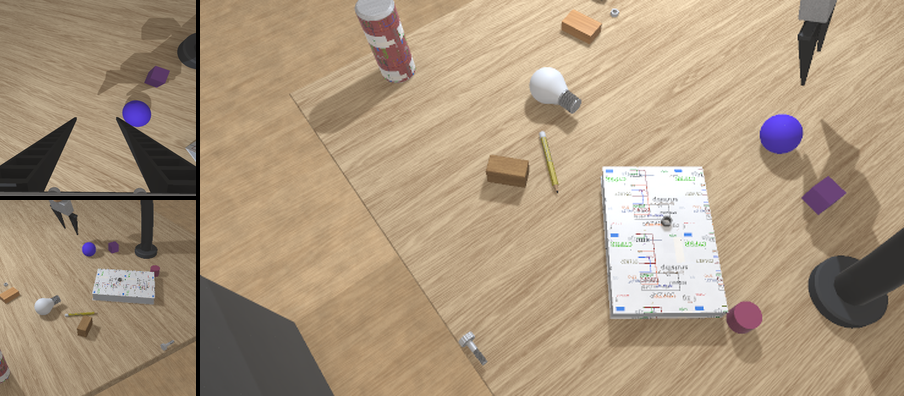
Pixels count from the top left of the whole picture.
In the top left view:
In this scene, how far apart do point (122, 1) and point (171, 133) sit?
15.74 inches

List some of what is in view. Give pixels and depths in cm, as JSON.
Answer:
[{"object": "cube", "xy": [157, 77], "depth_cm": 20.8}, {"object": "ball", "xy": [136, 113], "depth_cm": 17.3}]

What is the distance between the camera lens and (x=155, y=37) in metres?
0.261

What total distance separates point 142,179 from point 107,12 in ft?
1.503

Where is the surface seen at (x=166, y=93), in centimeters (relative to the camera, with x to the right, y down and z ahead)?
(16.9, -1.0, 23.2)

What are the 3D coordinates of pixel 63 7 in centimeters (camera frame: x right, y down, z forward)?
(-11.5, -29.7, 29.9)

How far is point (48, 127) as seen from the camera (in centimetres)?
23.3

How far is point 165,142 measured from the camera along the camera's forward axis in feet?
0.696

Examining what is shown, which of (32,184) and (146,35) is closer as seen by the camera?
(32,184)

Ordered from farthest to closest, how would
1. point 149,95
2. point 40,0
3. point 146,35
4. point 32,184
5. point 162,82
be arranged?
1. point 40,0
2. point 146,35
3. point 149,95
4. point 162,82
5. point 32,184

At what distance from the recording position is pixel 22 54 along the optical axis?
0.911 ft

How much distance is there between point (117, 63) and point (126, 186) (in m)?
0.296

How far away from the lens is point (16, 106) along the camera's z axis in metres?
0.248

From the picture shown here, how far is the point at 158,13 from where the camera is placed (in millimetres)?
274

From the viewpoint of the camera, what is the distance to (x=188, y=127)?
0.216 m

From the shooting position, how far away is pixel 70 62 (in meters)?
0.262

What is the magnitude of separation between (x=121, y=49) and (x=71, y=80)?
16.6cm
